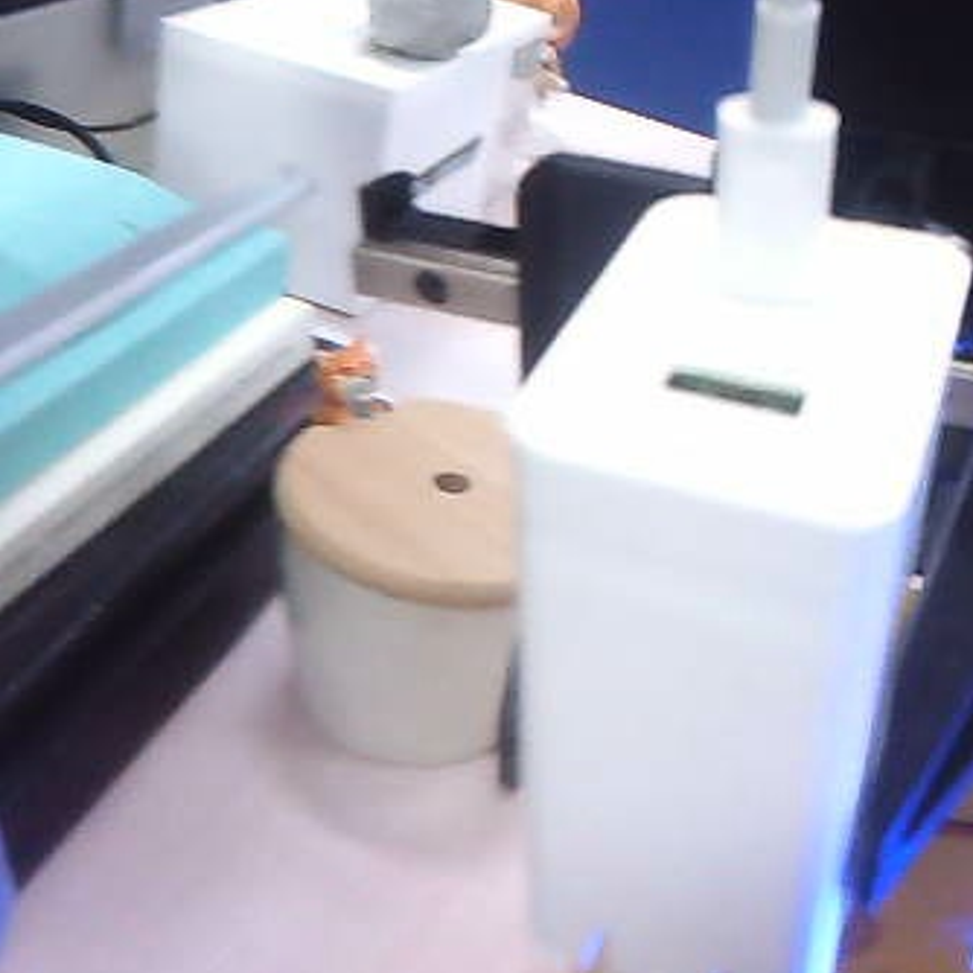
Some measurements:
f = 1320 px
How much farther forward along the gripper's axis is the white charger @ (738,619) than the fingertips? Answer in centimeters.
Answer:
1.3 cm ahead.
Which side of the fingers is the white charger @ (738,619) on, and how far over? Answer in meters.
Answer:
Around 0.018 m right.
